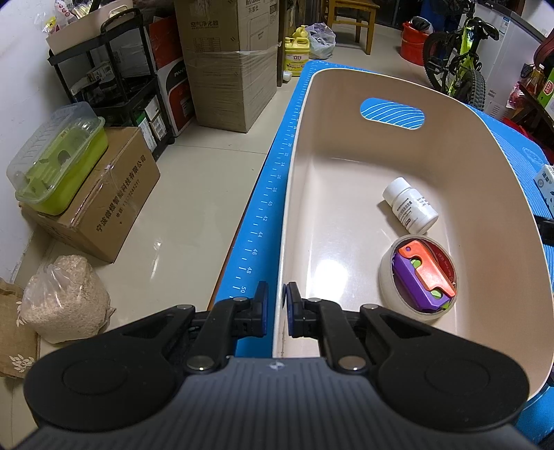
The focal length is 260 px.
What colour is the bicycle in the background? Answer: The bicycle is yellow-green with black parts.
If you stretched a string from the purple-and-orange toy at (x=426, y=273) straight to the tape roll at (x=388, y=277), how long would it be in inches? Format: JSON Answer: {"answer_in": 1.5}
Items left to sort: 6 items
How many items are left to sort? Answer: There are 6 items left to sort.
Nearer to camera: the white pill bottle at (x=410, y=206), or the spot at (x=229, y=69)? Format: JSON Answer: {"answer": "white pill bottle"}
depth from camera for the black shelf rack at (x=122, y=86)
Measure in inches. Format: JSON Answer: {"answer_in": 25.1}
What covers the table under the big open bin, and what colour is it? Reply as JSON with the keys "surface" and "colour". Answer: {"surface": "patterned covering", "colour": "blue"}
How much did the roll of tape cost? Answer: The photo can't show what the roll of tape cost, so I can't tell.
